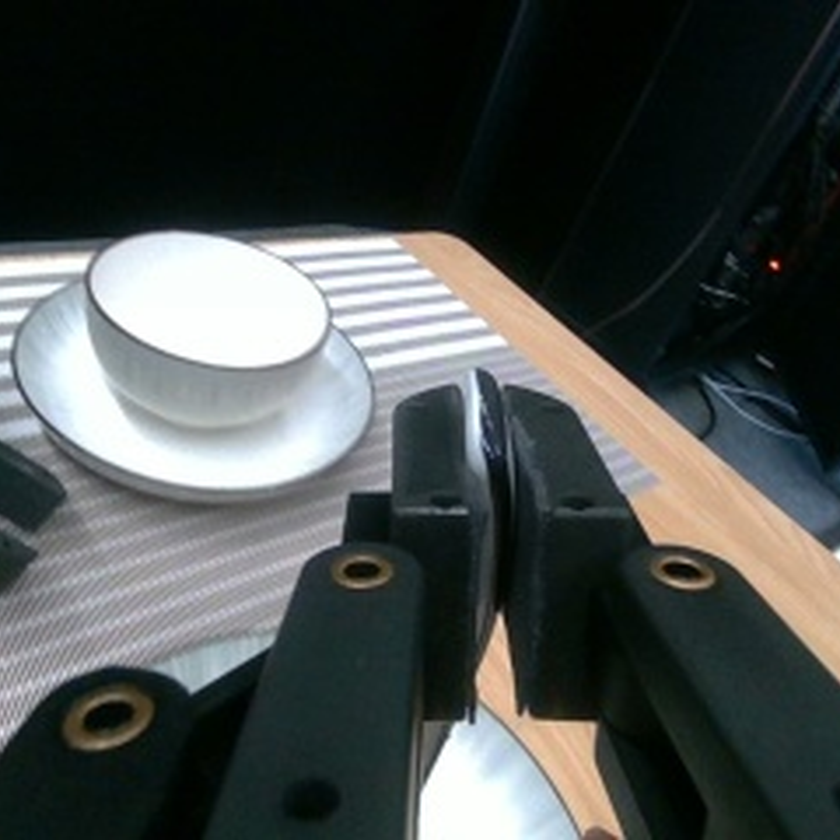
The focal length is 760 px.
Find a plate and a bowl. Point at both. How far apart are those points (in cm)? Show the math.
Plate: pixel (194, 463), depth ≈ 36.7 cm
Bowl: pixel (208, 316), depth ≈ 40.2 cm
Offset in the image plane ≈ 7.6 cm
Depth offset = 40.2 − 36.7 = 3.5 cm
Total distance = √(offset in the image plane² + depth offset²) = √(7.6² + 3.5²) = 8.4 cm
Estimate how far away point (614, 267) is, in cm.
149.9
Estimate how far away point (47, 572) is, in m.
0.306
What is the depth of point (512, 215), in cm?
158.5
